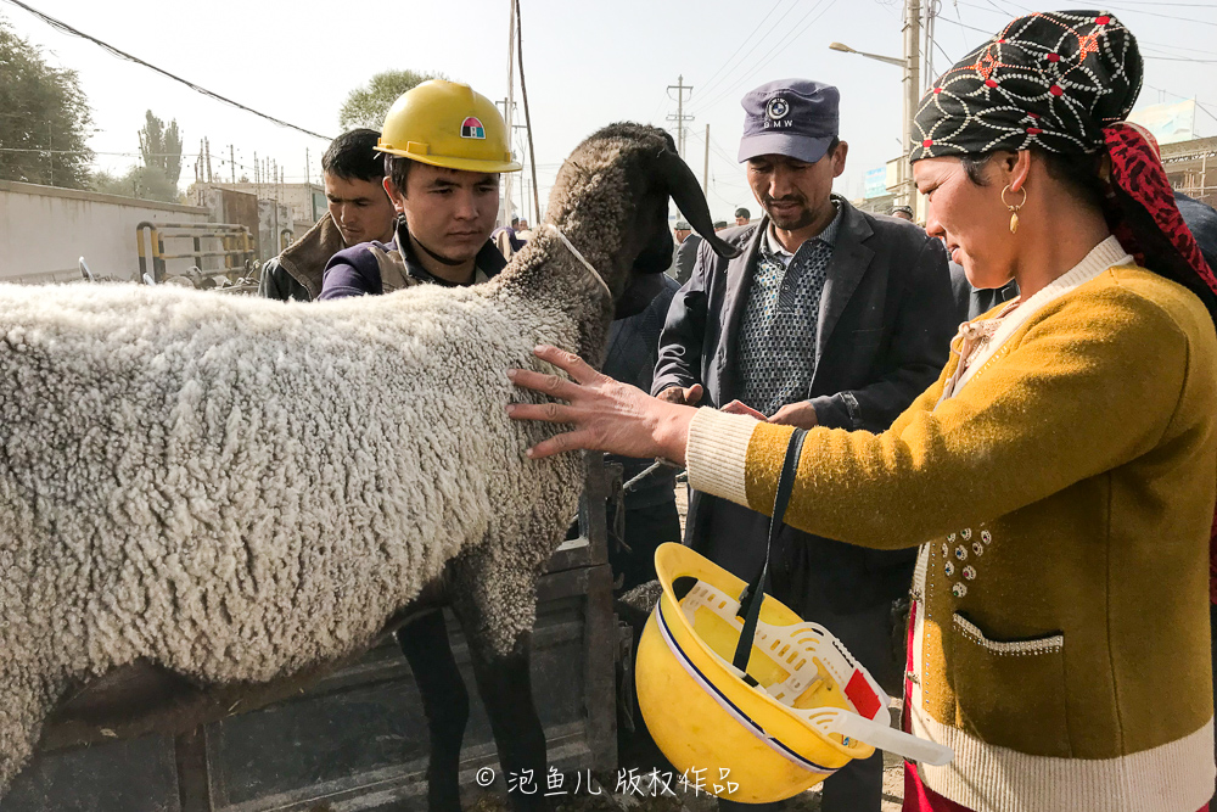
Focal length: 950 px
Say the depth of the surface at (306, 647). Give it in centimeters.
122.0 cm from the camera.
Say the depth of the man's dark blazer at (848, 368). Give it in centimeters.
173.4 cm from the camera.
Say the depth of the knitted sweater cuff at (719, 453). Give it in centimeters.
106.6 cm from the camera.
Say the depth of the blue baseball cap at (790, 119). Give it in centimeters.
173.5 cm from the camera.
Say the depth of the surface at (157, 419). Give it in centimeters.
113.2 cm from the camera.
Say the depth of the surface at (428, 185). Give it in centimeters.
160.6 cm from the camera.
